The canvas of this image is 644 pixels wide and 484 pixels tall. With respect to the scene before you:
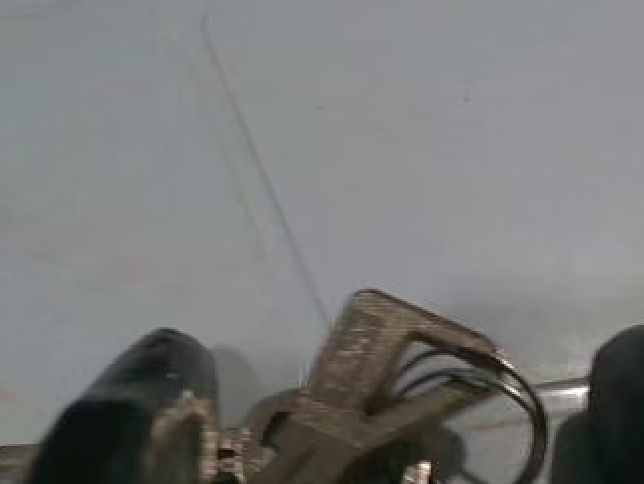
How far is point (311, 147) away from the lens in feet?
0.49

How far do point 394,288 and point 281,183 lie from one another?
3.1cm

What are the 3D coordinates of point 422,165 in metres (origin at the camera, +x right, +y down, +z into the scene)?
(0.018, -0.013, 0.147)

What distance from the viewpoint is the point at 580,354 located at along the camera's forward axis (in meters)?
0.12

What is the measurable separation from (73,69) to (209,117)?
0.106ft

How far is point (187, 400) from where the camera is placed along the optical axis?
0.298ft

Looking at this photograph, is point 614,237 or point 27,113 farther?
point 27,113

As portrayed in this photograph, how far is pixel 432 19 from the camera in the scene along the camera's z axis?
7.16 inches

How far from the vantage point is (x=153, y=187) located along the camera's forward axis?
14.3 cm

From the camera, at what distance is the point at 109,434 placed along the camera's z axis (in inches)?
3.01

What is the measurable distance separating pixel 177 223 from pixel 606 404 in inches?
2.95

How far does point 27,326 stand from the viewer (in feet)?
0.40

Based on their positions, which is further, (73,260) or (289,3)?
(289,3)

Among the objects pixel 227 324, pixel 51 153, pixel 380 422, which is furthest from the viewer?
pixel 51 153

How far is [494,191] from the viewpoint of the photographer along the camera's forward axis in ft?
0.47

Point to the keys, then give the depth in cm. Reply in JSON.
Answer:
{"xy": [356, 420], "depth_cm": 9.6}

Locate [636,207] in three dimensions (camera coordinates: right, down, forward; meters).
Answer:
(0.054, -0.006, 0.140)
